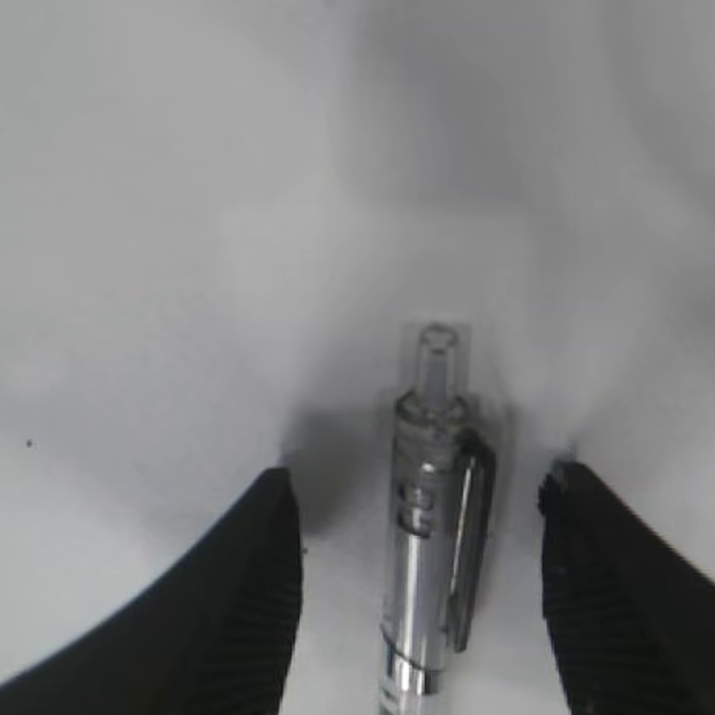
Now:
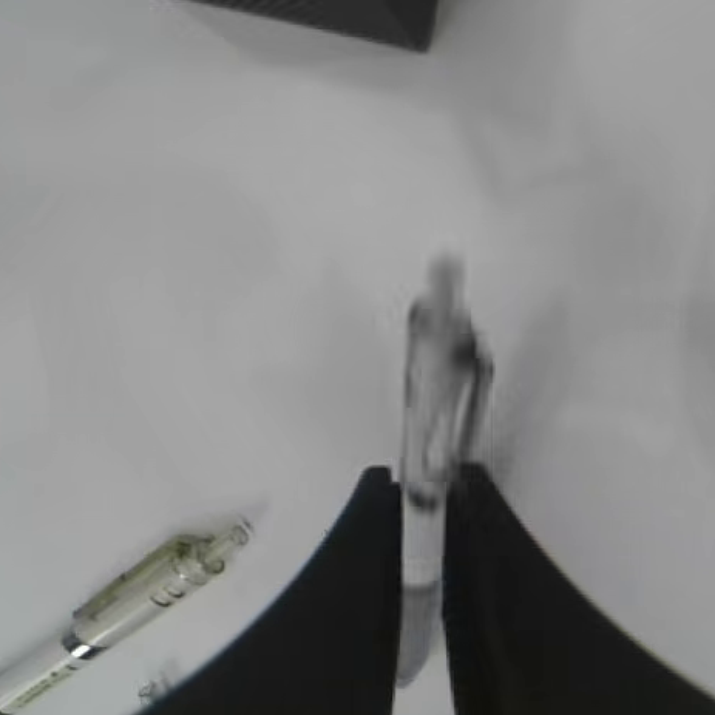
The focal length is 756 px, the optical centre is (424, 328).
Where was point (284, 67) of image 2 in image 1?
out of view
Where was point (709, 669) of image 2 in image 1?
[712, 521]
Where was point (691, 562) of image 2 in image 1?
[661, 363]
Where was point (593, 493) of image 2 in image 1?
[469, 279]
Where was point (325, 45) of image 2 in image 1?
out of view
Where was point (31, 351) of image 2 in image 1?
out of view
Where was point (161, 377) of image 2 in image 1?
out of view
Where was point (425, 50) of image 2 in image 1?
out of view
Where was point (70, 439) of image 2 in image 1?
out of view
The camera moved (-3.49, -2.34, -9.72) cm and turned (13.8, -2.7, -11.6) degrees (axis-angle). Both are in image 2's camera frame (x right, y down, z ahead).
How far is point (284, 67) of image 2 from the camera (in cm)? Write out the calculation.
Match in image 1: out of view, so can't triangulate
Depth by eye ≈ 19.3 cm
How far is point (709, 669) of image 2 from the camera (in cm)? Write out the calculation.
Match in image 1: (712, 521)
Lens distortion: small
Corrected for the turn = (712, 521) rotated by (-13.8, 2.7, 11.6) degrees = (717, 805)
Disparity in y = 805 − 669 = 136 px
Pixels from centre = 805 − 328 = 477 px
Depth = (focal length × move down − pixels from centre × move ahead) ÷ disparity = (756 × (-2.34) − 477 × (-9.72)) ÷ 136 = (-1769.04 − (-4636.44)) ÷ 136 = 2867.4 ÷ 136 = 21.1 cm
